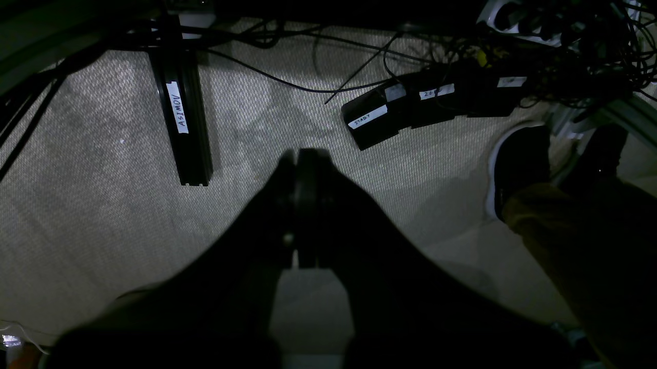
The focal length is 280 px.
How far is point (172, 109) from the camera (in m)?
0.488
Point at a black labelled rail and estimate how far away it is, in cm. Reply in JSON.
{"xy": [179, 123], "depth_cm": 50.4}
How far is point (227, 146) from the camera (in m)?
0.583
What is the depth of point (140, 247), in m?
0.711
